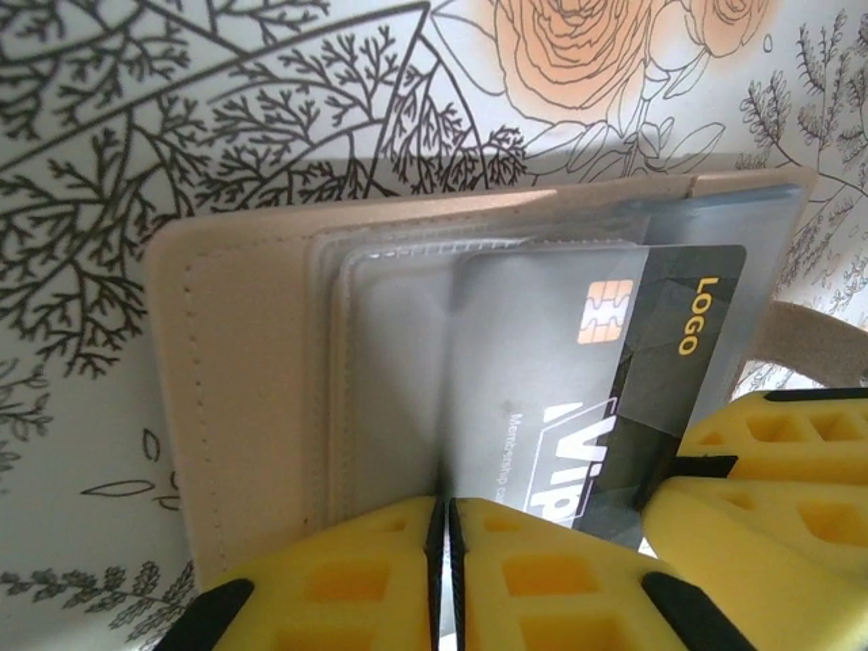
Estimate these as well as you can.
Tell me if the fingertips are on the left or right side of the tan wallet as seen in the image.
right
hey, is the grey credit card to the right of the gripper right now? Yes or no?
Yes.
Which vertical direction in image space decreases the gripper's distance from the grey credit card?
up
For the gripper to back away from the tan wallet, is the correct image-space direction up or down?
down
